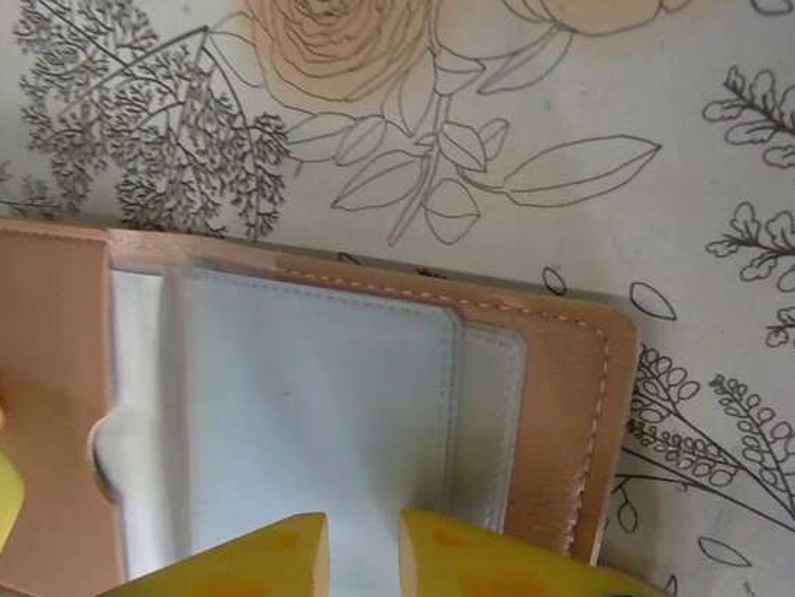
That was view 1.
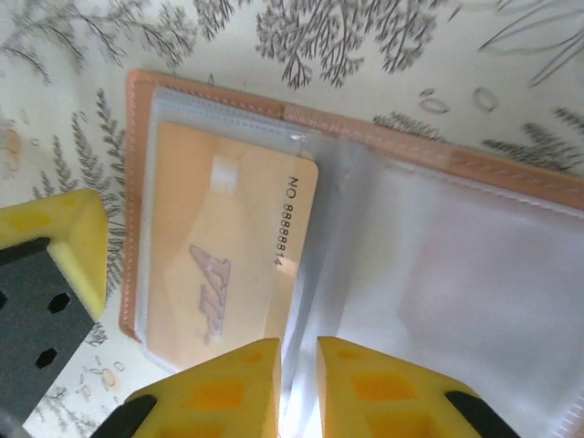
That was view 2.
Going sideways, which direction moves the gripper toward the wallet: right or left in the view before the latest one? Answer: Left.
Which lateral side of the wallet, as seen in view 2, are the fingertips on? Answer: Left.
